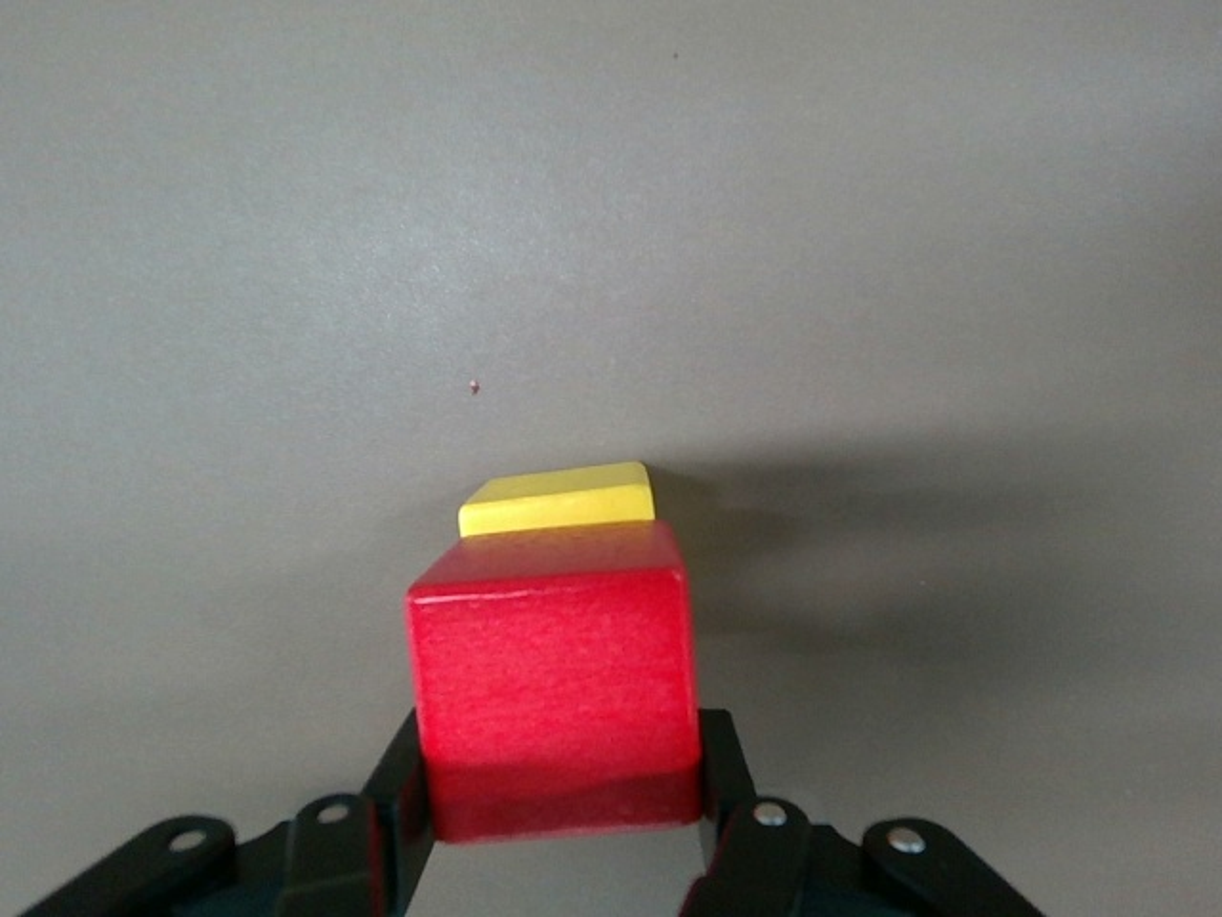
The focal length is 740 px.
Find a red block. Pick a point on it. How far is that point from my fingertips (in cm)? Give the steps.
Where the fingertips would meet: pixel (570, 746), depth ~ 16.4 cm
Red block: pixel (548, 635), depth ~ 13.4 cm
Forward = object depth - fingertip depth = 13.4 - 16.4 = -3.0 cm
Right of the fingertips ~ -0.2 cm
Down from the fingertips ~ -3.2 cm
Total distance = sqrt(forward**2 + right**2 + down**2) = sqrt((-3.0)**2 + (-0.2)**2 + (-3.2)**2) = 4.4 cm
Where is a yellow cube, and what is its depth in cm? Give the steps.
Position in the image: (592, 495)
Edge pixels: (461, 506), (649, 490)
Apparent span = sqrt((649 - 461)**2 + (506 - 490)**2) = 189 px
Physical span ~ 4.8 cm
Distance = focal length * physical span / apparent span = 740 * 4.8 / 189 = 18.8 cm
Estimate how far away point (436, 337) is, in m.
0.23
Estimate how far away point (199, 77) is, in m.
0.22
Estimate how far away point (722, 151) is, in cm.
22.2
